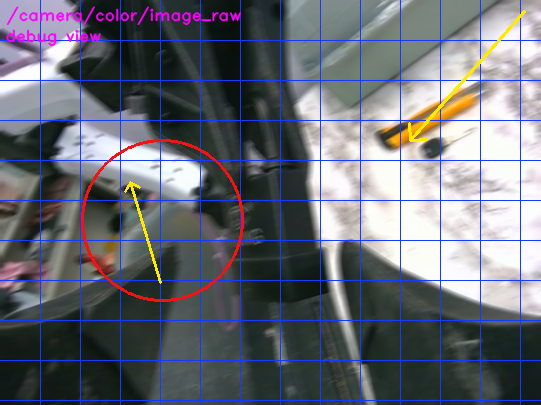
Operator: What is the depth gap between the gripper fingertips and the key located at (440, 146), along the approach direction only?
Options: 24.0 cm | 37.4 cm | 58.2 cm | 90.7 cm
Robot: 24.0 cm
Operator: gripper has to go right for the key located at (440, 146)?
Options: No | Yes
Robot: Yes
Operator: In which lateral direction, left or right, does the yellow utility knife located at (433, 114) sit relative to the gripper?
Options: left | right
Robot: right
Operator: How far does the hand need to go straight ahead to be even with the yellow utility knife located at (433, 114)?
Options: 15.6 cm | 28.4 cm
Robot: 28.4 cm
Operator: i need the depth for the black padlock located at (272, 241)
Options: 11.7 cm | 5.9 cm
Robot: 11.7 cm
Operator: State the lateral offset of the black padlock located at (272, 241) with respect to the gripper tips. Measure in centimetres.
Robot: 0.6 cm right
